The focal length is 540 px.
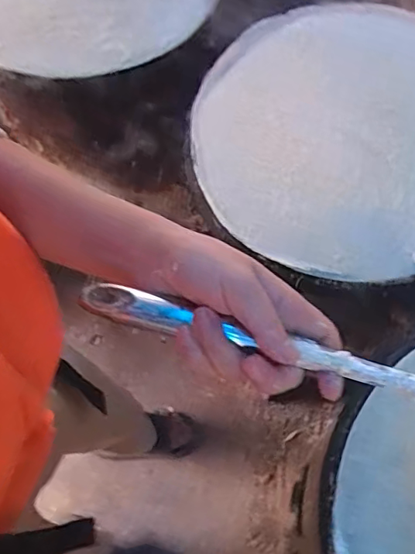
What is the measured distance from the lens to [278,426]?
4.299 ft

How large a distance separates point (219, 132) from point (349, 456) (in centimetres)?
39.0

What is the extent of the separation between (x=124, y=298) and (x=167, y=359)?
1128 mm

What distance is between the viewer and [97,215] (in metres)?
0.36

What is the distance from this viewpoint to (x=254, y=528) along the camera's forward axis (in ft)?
3.97

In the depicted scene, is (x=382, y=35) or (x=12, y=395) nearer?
(x=12, y=395)

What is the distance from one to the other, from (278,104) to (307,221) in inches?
6.10

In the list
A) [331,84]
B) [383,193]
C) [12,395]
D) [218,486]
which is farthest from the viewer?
[218,486]

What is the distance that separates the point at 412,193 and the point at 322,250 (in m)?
0.12

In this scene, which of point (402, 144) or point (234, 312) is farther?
point (402, 144)

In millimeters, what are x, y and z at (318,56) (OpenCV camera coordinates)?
(140, -272, 675)

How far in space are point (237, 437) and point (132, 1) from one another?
95.8 centimetres

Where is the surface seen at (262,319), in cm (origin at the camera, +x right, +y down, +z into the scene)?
(3.2, 2.4, 30.0)

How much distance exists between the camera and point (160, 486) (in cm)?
127.8

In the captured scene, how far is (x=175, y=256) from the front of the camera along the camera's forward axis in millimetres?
318

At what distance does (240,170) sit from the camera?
62.1 centimetres

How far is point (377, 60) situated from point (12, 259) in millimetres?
516

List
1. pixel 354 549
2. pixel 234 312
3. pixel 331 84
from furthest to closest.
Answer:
pixel 331 84
pixel 354 549
pixel 234 312

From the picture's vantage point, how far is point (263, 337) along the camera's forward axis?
0.30 metres

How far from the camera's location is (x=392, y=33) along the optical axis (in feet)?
2.22

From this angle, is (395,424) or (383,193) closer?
(395,424)

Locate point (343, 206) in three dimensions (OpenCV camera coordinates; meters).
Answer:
(0.150, -0.077, 0.582)

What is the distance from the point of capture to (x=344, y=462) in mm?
474
